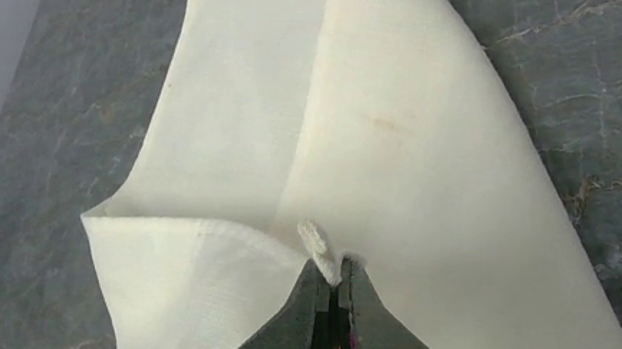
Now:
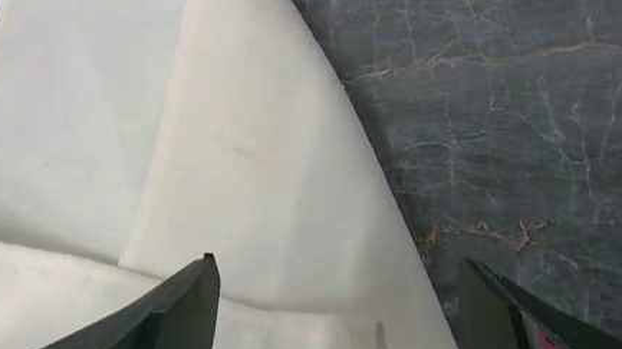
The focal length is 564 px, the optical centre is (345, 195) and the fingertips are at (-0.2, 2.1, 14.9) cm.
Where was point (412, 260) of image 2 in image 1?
[559, 218]
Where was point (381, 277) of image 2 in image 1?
[522, 237]
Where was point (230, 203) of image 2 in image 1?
[368, 170]
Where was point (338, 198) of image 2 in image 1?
[476, 159]
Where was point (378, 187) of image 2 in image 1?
[518, 142]
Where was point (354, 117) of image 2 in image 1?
[492, 76]
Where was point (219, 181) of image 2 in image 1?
[358, 151]
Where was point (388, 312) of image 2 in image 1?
[531, 274]
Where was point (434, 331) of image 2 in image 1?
[586, 296]
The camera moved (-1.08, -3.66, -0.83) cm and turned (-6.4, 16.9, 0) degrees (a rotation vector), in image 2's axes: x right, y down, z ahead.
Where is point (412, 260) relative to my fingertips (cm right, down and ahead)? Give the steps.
In image 1: (559, 218)
Lens distortion: small
Corrected for the turn = (559, 218) rotated by (6.4, -16.9, 0) degrees = (383, 155)
Disparity in y = 155 - 260 = -105 px
Pixels from centre = 155 - 195 = -40 px
Depth = (focal length · move down - pixels from centre · move ahead) / disparity = (564 · (-3.66) - (-40) · (-0.83)) / (-105) = (-2064.24 - 33.2) / (-105) = -2097.44 / (-105) = 20.0 cm
Right of the camera = (x - centre x) · depth / focal length = (412 - 345) · 20.0 / 564 = 2.4 cm
Down from the camera = (y - centre y) · depth / focal length = (260 - 195) · 20.0 / 564 = 2.3 cm
Offset = (right, down, depth) - fingertips = (2.4, 2.3, 20.0) - (-0.2, 2.1, 14.9) = (2.6, 0.2, 5.1) cm
Is that point where the fingertips would close? no
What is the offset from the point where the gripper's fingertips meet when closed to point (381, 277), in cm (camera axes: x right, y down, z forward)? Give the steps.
In image 1: (522, 237)
Lens distortion: small
Corrected for the turn = (522, 237) rotated by (6.4, -16.9, 0) degrees = (350, 173)
Disparity in y = 173 - 277 = -104 px
Pixels from centre = 173 - 195 = -22 px
Depth = (focal length · move down - pixels from centre · move ahead) / disparity = (564 · (-3.66) - (-22) · (-0.83)) / (-104) = (-2064.24 - 18.26) / (-104) = -2082.5 / (-104) = 20.0 cm
Right of the camera = (x - centre x) · depth / focal length = (381 - 345) · 20.0 / 564 = 1.3 cm
Down from the camera = (y - centre y) · depth / focal length = (277 - 195) · 20.0 / 564 = 2.9 cm
Offset = (right, down, depth) - fingertips = (1.3, 2.9, 20.0) - (-0.2, 2.1, 14.9) = (1.5, 0.8, 5.1) cm
Is that point where the fingertips would close? no
